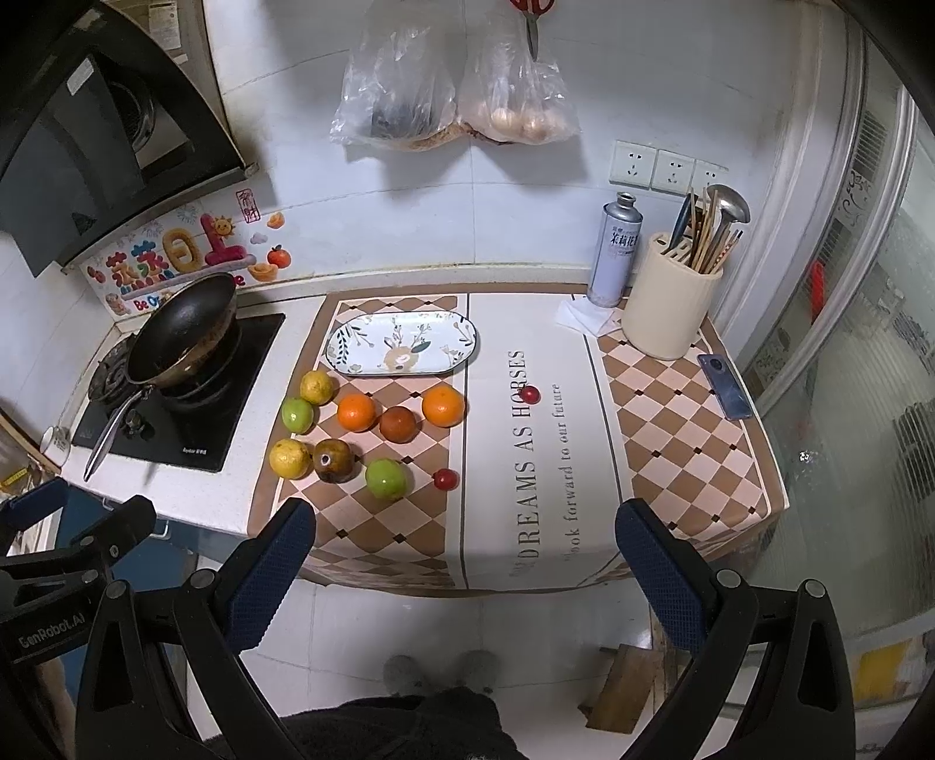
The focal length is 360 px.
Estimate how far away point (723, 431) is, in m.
0.53
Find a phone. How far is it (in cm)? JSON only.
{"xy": [716, 365], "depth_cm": 61.0}
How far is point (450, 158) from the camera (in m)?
0.56
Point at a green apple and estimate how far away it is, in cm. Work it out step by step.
Location: (387, 481)
Edge pixels: (386, 459), (386, 499)
Apparent size = 499 - 459 = 40 px
Actual size: about 5.5 cm
Distance from the camera = focal length * actual size / apparent size = 360 * 5.5 / 40 = 49.5 cm
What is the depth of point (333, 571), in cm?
53.4
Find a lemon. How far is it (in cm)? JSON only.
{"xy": [290, 460], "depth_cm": 47.8}
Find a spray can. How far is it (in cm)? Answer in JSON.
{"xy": [618, 238], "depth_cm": 58.7}
